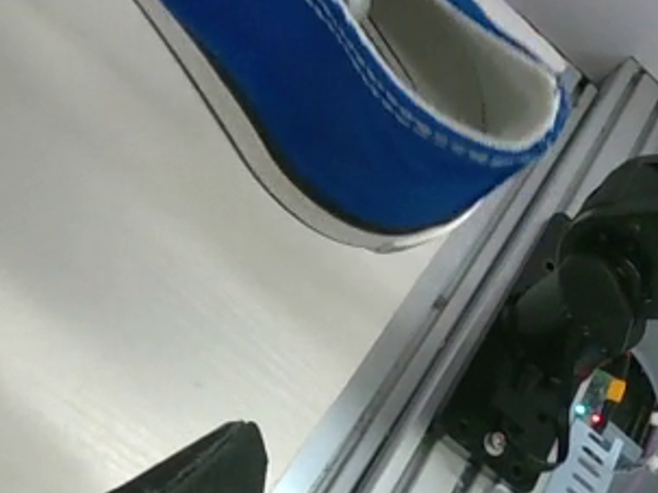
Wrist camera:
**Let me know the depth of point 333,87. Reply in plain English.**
Around 6.7 inches.

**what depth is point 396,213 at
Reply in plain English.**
Close to 7.4 inches.

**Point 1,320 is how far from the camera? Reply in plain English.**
Estimated at 15.5 inches.

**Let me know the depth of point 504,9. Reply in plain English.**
It's 27.0 inches away.

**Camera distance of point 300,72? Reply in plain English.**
Its depth is about 6.8 inches.

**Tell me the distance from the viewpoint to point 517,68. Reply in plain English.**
About 6.3 inches from the camera.

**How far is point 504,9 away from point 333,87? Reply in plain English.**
Somewhere around 21.9 inches.

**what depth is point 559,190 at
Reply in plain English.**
Point 559,190 sits about 23.5 inches away.

